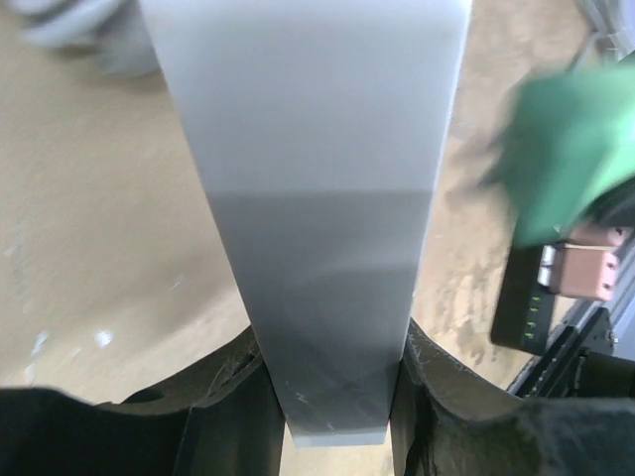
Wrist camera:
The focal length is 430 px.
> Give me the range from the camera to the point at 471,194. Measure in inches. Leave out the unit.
13.3
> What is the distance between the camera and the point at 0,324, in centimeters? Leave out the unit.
16.8
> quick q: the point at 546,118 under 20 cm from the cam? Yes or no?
Yes.
